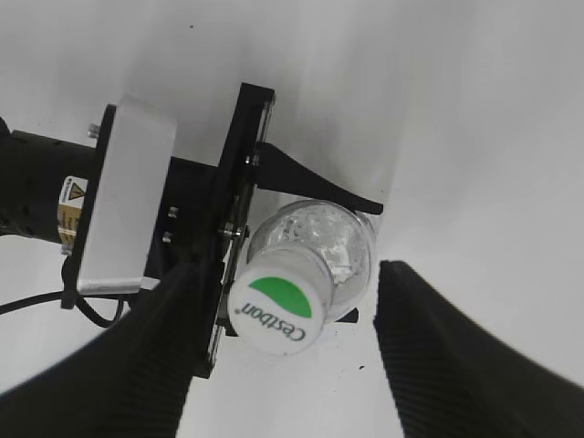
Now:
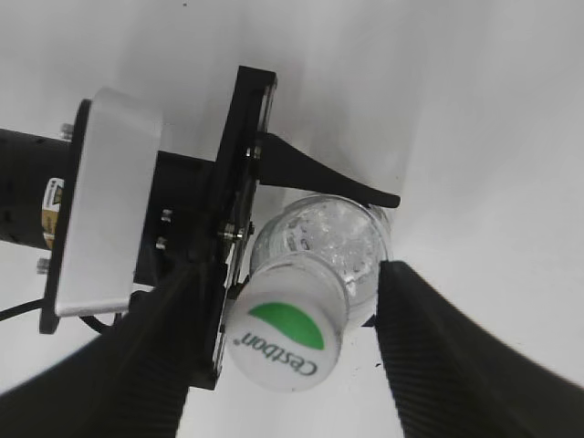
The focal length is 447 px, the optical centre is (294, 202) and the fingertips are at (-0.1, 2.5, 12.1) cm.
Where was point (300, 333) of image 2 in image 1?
[292, 303]
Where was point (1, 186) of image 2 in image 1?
[21, 182]
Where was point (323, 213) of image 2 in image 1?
[314, 217]
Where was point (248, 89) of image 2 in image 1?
[249, 104]
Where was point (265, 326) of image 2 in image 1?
[262, 297]
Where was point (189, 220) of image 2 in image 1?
[193, 217]
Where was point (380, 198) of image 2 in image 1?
[366, 205]
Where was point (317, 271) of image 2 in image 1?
[307, 255]
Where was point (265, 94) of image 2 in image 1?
[264, 109]
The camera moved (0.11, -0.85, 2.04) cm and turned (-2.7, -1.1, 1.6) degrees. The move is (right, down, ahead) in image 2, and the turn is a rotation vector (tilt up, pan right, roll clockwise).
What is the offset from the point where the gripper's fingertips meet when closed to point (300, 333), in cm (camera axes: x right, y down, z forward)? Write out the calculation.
In image 1: (292, 303)
Lens distortion: small
Corrected for the turn = (292, 303) rotated by (2.7, 1.1, -1.6) degrees = (303, 281)
Shift in y = 281 - 333 = -52 px
Pixels from centre = 281 - 202 = 79 px
Depth = (focal length * move down - pixels from centre * move ahead) / shift = (447 * (-0.85) - 79 * 2.04) / (-52) = (-379.95 - 161.16) / (-52) = -541.11 / (-52) = 10.4 cm
Right of the camera = (x - centre x) * depth / focal length = (300 - 294) * 10.4 / 447 = 0.1 cm
Down from the camera = (y - centre y) * depth / focal length = (333 - 202) * 10.4 / 447 = 3.0 cm
Offset = (right, down, depth) - fingertips = (0.1, 3.0, 10.4) - (-0.1, 2.5, 12.1) = (0.2, 0.5, -1.7) cm
Would closing now pinch that exact spot? yes
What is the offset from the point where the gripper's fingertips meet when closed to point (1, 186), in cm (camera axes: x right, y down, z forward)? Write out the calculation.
In image 1: (21, 182)
Lens distortion: small
Corrected for the turn = (21, 182) rotated by (2.7, 1.1, -1.6) degrees = (31, 169)
Shift in x = 31 - 1 = 30 px
Pixels from centre = 31 - 294 = -263 px
Depth = (focal length * move right - pixels from centre * move ahead) / shift = (447 * 0.11 - (-263) * 2.04) / 30 = (49.17 - (-536.52)) / 30 = 585.69 / 30 = 19.5 cm
Right of the camera ≈ -12.6 cm
Down from the camera ≈ -0.7 cm
Offset = (right, down, depth) - fingertips = (-12.6, -0.7, 19.5) - (-0.1, 2.5, 12.1) = (-12.5, -3.2, 7.4) cm
Would closing now pinch that exact spot? no
